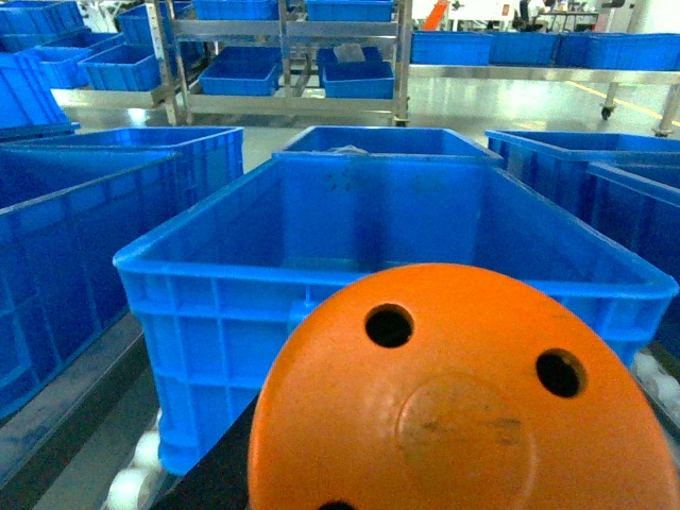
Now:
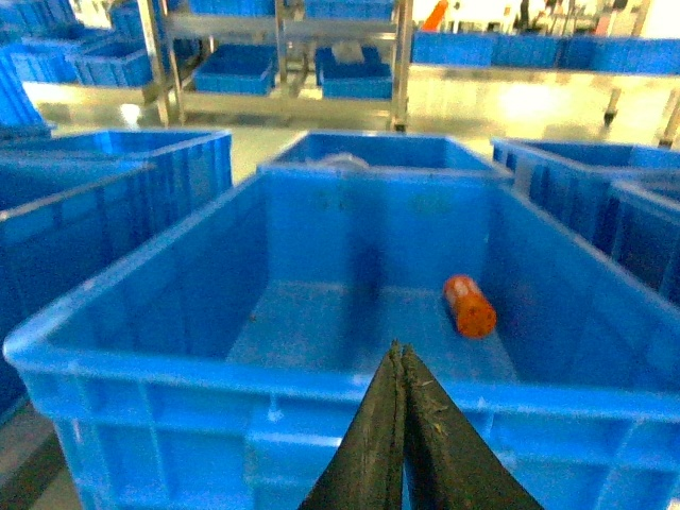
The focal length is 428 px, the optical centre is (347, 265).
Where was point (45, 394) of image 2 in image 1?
[139, 297]
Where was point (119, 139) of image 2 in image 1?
[138, 136]
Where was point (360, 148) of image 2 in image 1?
[363, 140]
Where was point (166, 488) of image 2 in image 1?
[226, 371]
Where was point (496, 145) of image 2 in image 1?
[490, 135]
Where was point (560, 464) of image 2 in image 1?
hidden
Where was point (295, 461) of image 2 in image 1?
hidden
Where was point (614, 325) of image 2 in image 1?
[573, 261]
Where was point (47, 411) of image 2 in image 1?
[140, 310]
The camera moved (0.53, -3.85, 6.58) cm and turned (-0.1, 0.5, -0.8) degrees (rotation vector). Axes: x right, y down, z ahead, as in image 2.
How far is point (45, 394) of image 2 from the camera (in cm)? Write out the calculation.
In image 1: (139, 297)
Lens distortion: small
With the camera's turn undone = (139, 297) rotated by (0.1, -0.5, 0.8) degrees = (134, 293)
Disparity in y = 293 - 394 = -101 px
Pixels from centre = 293 - 265 = 28 px
Depth = (focal length · move down - pixels from centre · move ahead) / disparity = (428 · (-3.85) - 28 · 6.58) / (-101) = (-1647.8 - 184.24) / (-101) = -1832.04 / (-101) = 18.1 cm
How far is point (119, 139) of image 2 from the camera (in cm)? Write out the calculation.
In image 1: (138, 136)
Lens distortion: small
With the camera's turn undone = (138, 136) rotated by (0.1, -0.5, 0.8) degrees = (135, 132)
Disparity in x = 135 - 119 = 16 px
Pixels from centre = 135 - 347 = -212 px
Depth = (focal length · move right - pixels from centre · move ahead) / disparity = (428 · 0.53 - (-212) · 6.58) / 16 = (226.84 - (-1394.96)) / 16 = 1621.8 / 16 = 101.4 cm
